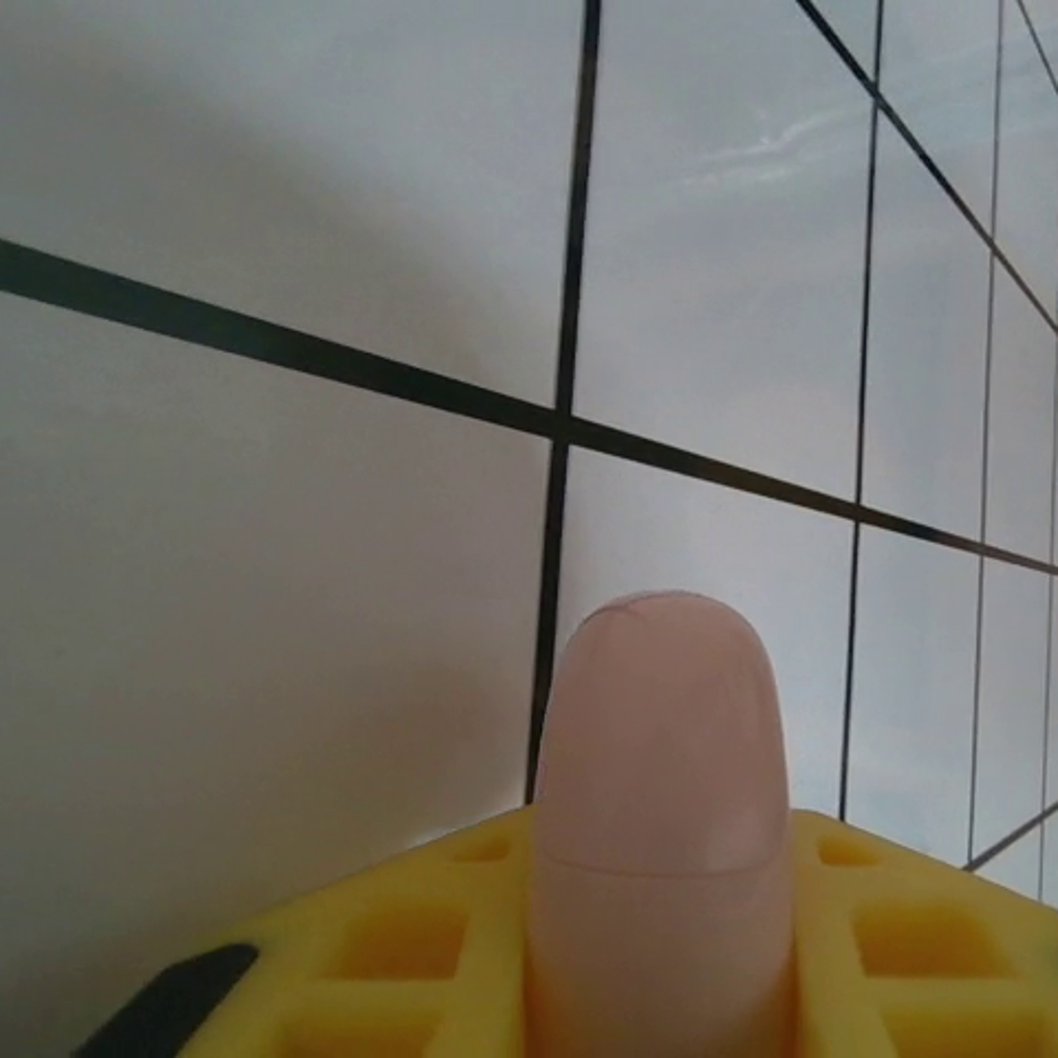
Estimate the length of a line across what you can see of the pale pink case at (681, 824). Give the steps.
Actual span ≈ 1.9 cm
Edges: (534, 824), (790, 824)
Span in pixels = 790 - 534 = 256 px
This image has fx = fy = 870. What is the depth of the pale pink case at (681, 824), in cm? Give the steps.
Depth = focal length × actual span / span in pixels = 870 × 1.9 / 256 = 6.5 cm
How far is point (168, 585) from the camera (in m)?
0.077
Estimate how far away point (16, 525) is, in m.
0.068
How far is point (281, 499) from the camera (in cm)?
8.6
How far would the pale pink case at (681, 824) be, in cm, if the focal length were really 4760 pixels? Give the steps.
Depth = focal length × actual span / span in pixels = 4760 × 1.9 / 256 = 35.3 cm
